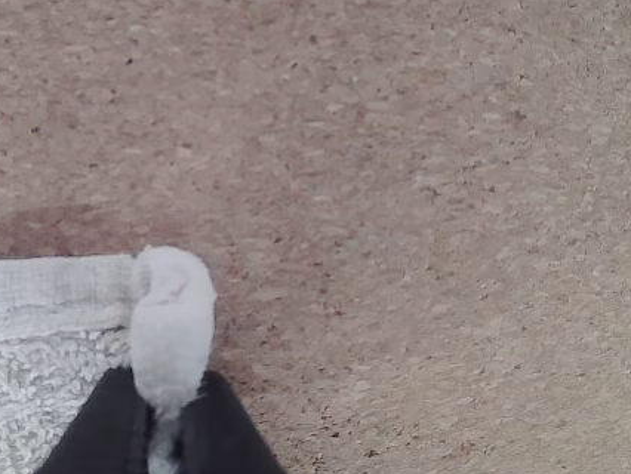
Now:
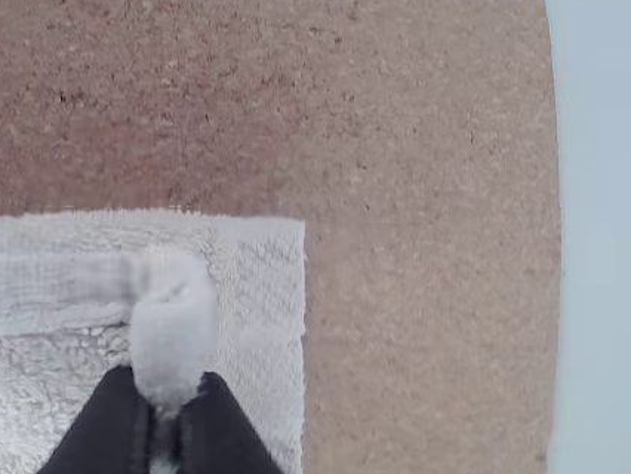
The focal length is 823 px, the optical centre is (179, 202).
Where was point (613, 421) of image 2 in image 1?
out of view
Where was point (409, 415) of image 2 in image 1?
out of view
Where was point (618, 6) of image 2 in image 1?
out of view
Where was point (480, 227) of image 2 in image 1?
out of view
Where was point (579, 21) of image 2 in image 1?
out of view
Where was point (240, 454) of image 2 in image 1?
on the gripper
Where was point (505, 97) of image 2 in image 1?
out of view
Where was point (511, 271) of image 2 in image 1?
out of view
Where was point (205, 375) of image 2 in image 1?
on the gripper
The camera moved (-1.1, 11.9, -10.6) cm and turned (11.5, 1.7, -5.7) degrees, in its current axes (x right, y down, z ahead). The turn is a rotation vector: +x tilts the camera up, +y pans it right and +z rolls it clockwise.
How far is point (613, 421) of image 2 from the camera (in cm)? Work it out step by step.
In image 1: out of view, so can't triangulate
Estimated depth ~ 19.6 cm
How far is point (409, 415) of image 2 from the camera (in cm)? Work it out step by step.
In image 1: out of view, so can't triangulate
Estimated depth ~ 19.6 cm
